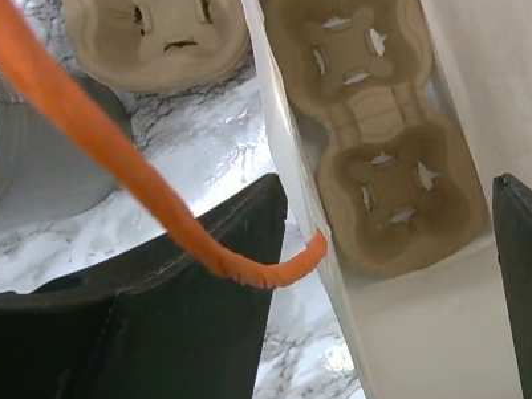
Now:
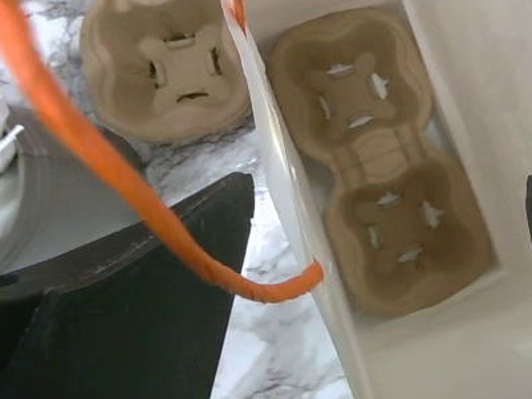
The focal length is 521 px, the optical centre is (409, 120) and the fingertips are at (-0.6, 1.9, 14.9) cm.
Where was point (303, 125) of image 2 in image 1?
[297, 80]
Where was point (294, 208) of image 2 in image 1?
[298, 177]
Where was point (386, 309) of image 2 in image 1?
[377, 270]
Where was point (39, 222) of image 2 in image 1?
[15, 173]
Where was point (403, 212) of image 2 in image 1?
[397, 173]
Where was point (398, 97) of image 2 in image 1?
[396, 54]
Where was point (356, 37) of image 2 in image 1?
out of view
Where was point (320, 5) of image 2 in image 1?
out of view
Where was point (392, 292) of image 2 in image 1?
[383, 253]
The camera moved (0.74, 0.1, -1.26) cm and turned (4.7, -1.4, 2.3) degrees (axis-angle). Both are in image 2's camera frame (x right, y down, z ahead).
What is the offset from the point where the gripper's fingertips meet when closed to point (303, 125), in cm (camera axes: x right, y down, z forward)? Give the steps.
In image 1: (297, 80)
Lens distortion: small
Corrected for the turn = (297, 80) rotated by (-4.7, 1.4, -2.3) degrees = (310, 127)
Parallax in x = 310 - 303 = 7 px, too small to triangulate
Estimated depth ≈ 36.2 cm
Right of the camera = (x - centre x) · depth / focal length = (303 - 409) · 36.2 / 521 = -7.4 cm
Down from the camera = (y - centre y) · depth / focal length = (125 - 120) · 36.2 / 521 = 0.3 cm
From the fingertips = (right, down, depth) - fingertips = (-7.4, 0.3, 36.2) - (-0.6, 1.9, 14.9) = (-6.8, -1.6, 21.3) cm
Between the fingers? no
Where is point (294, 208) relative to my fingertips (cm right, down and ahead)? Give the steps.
In image 1: (298, 177)
Lens distortion: small
Corrected for the turn = (298, 177) rotated by (-4.7, 1.4, -2.3) degrees = (313, 225)
Parallax in x = 313 - 294 = 19 px
Pixels from centre = 313 - 409 = -96 px
Depth = (focal length · move right - pixels from centre · move ahead) / parallax = (521 · 0.74 - (-96) · (-1.26)) / 19 = (385.54 - 120.96) / 19 = 264.58 / 19 = 13.9 cm
Right of the camera = (x - centre x) · depth / focal length = (294 - 409) · 13.9 / 521 = -3.1 cm
Down from the camera = (y - centre y) · depth / focal length = (208 - 120) · 13.9 / 521 = 2.3 cm
From the fingertips = (right, down, depth) - fingertips = (-3.1, 2.3, 13.9) - (-0.6, 1.9, 14.9) = (-2.5, 0.4, -1.0) cm
Between the fingers? maybe
